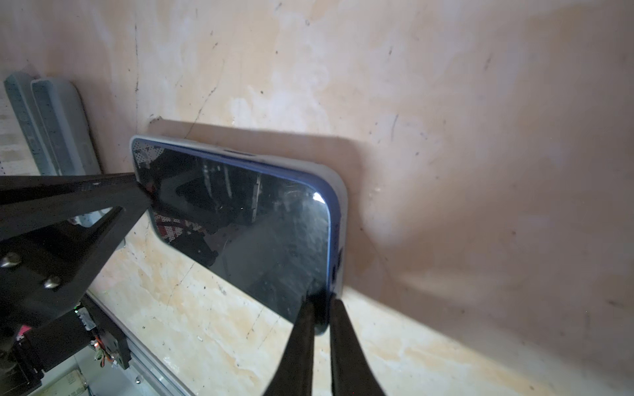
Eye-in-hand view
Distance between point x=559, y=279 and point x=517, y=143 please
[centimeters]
4
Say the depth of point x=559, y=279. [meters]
0.07
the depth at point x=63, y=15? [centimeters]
16
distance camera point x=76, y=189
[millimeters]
139
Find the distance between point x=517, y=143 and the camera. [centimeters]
6
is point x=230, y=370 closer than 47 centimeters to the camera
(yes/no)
Yes
